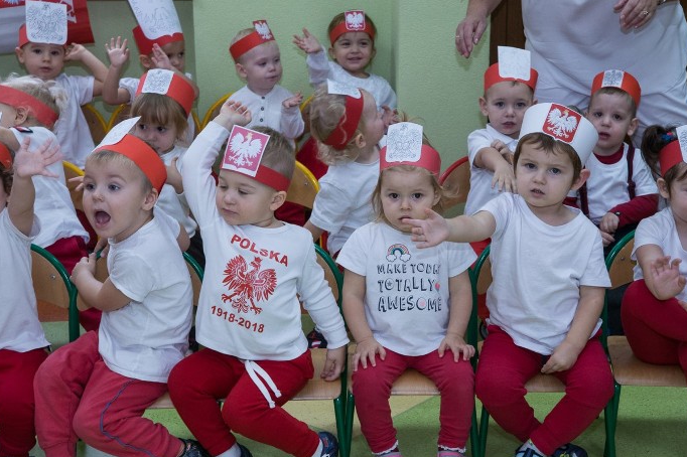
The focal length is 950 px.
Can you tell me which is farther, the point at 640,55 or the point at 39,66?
the point at 39,66

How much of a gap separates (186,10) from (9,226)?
2164mm

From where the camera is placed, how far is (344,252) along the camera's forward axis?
2866 millimetres

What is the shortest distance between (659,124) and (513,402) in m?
1.39

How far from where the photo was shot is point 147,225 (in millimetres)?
2756

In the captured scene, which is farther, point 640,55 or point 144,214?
point 640,55

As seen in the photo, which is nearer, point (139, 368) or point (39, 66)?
point (139, 368)

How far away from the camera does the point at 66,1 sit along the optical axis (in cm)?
437

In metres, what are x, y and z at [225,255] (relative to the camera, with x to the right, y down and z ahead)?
(-0.34, 0.08, 2.73)

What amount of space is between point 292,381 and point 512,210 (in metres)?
0.83

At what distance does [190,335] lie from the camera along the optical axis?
3.61 metres

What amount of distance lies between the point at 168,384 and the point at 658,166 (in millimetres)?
1801

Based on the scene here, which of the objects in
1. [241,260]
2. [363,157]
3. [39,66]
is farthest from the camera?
[39,66]

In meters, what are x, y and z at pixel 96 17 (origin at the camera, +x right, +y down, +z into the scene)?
(-1.20, -1.03, 4.68)

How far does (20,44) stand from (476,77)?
2.05 meters

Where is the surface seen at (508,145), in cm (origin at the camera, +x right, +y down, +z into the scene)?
(61, -31, 348)

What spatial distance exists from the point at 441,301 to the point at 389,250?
8.7 inches

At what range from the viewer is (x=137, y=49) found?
186 inches

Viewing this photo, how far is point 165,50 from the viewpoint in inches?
170

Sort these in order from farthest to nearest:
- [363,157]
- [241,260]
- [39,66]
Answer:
1. [39,66]
2. [363,157]
3. [241,260]

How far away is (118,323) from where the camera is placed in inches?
109

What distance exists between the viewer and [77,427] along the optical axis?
2.65 meters

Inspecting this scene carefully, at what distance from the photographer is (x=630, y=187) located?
11.3 feet
